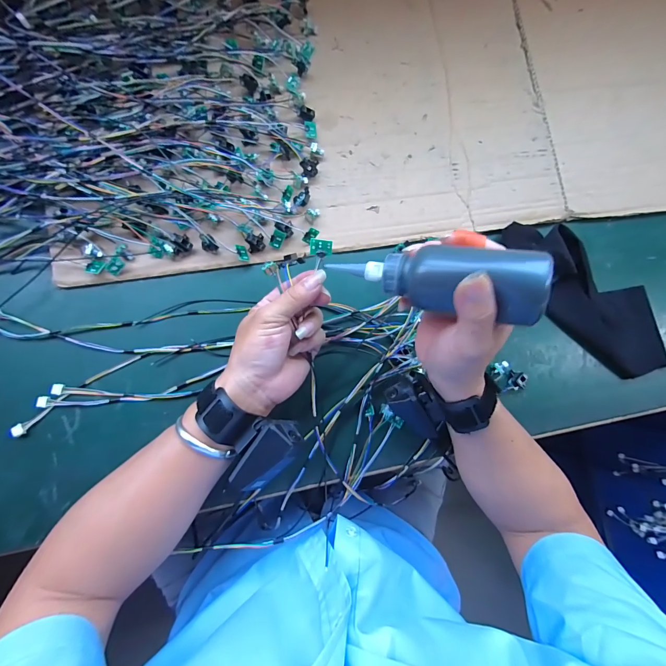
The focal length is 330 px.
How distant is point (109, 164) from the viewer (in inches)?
13.12

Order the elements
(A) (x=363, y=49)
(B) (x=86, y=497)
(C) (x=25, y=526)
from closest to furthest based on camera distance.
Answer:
1. (B) (x=86, y=497)
2. (C) (x=25, y=526)
3. (A) (x=363, y=49)

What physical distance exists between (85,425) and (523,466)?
16.67 inches

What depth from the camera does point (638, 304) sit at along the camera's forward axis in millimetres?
408

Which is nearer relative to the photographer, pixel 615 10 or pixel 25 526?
pixel 25 526

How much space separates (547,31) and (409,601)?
701mm

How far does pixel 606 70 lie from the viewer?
44.9cm

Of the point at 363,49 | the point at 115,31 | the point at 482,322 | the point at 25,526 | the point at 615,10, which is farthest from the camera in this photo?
the point at 615,10

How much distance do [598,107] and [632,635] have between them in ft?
1.871

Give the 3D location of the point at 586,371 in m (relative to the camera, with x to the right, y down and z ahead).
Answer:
(0.305, 0.047, 0.397)

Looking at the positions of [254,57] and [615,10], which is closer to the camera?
[254,57]

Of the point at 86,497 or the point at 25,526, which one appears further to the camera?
the point at 25,526

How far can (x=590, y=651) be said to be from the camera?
0.222 m

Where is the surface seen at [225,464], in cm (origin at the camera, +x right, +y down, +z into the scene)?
(-9.4, 11.5, 28.9)

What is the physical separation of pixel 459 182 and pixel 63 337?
1.532ft

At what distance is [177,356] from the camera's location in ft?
1.128

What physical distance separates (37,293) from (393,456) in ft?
1.324

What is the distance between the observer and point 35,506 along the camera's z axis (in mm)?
312

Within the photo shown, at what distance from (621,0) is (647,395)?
542 millimetres

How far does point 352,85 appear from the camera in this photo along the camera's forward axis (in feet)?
1.322

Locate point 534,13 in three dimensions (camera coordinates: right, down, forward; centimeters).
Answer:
(27.1, -43.0, 44.5)

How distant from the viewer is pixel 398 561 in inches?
12.54

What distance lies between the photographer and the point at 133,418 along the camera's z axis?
0.332 m
